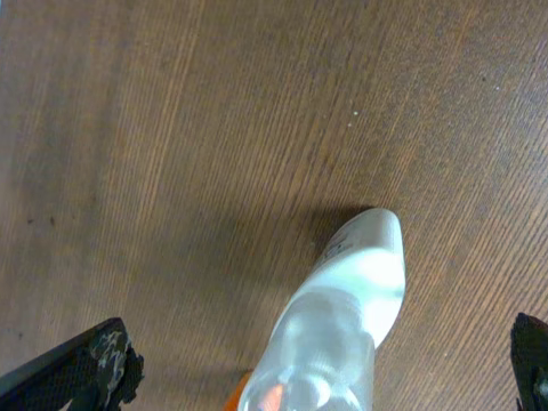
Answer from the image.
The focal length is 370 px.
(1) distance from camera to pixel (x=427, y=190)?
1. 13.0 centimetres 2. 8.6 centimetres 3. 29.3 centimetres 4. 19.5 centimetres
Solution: 4
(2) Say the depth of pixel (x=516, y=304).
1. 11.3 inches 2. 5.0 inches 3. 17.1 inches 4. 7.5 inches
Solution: 4
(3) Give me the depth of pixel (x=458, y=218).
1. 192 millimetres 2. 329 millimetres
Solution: 1
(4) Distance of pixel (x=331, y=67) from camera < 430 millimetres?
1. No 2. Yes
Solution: 2
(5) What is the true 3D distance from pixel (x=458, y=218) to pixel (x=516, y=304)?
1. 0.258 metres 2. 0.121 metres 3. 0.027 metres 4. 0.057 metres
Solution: 4
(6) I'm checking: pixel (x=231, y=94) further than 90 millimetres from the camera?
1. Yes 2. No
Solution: 1
